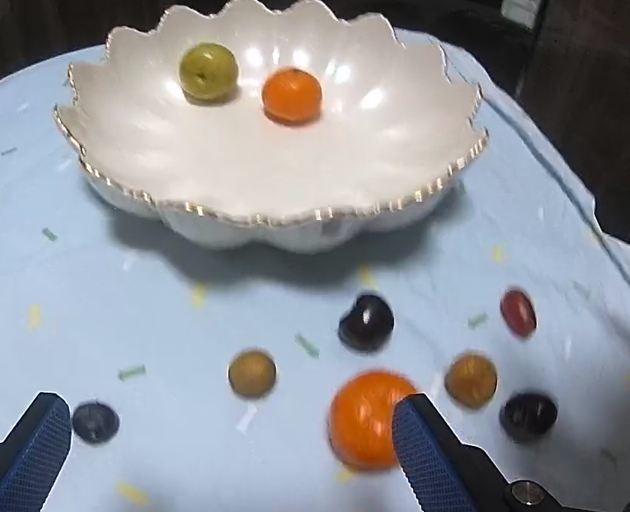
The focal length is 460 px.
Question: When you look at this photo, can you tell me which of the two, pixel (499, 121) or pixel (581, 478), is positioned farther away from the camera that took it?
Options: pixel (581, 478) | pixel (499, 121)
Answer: pixel (499, 121)

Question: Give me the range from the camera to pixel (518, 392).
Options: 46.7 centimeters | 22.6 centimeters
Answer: 22.6 centimeters

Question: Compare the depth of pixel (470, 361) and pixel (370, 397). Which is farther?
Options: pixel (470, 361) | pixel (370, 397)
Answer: pixel (470, 361)

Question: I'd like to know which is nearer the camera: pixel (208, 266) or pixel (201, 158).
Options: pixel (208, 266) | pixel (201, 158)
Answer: pixel (208, 266)

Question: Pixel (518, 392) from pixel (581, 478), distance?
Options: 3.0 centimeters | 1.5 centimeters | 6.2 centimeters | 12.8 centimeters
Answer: 6.2 centimeters

